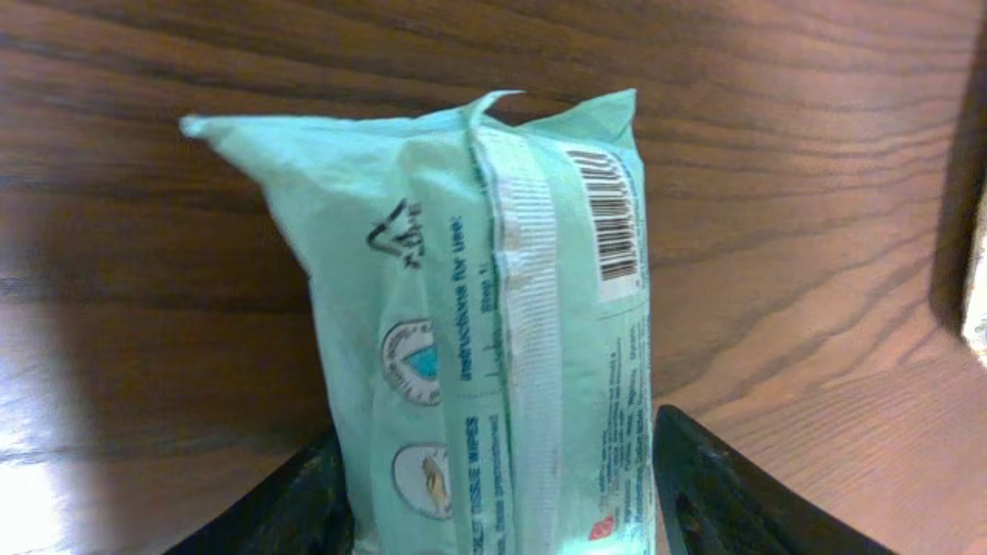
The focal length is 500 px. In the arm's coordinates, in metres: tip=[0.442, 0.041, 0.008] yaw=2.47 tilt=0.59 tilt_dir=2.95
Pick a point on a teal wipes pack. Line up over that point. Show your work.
Teal wipes pack: at (460, 218)
Going straight down, the gripper lands at: (487, 458)
Offset right in the picture ≈ -0.013 m
Offset up in the picture ≈ 0.046 m
Picture right, in the arm's axes = (cos(yaw), sin(yaw)) = (cos(2.47), sin(2.47)) = (-0.783, 0.622)
Picture up, in the arm's axes = (-sin(yaw), cos(yaw)) = (-0.622, -0.783)
Move = offset right × picture right + offset up × picture up = -0.013 × (-0.783, 0.622) + 0.046 × (-0.622, -0.783) = (-0.018, -0.044) m
New position = tip + move = (0.442, 0.041) + (-0.018, -0.044) = (0.424, -0.003) m
Distance to move = √((-0.018)² + (-0.044)²) = 0.048 m
Lined up already (within 0.02 m)? 0.048 ≥ 0.02, so no
